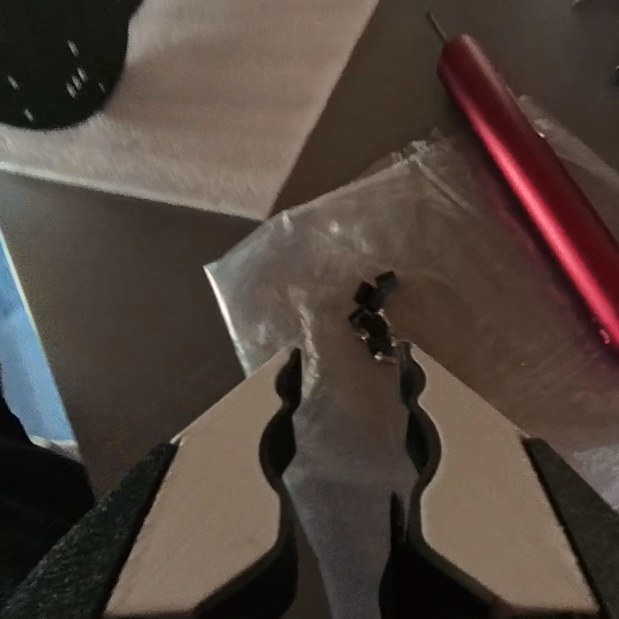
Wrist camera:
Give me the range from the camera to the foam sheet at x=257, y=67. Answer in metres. 0.289
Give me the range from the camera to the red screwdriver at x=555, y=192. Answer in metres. 0.164
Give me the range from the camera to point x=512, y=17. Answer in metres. 0.235
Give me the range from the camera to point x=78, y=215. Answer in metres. 0.292
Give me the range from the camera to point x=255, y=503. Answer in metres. 0.075
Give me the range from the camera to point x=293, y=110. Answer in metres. 0.261
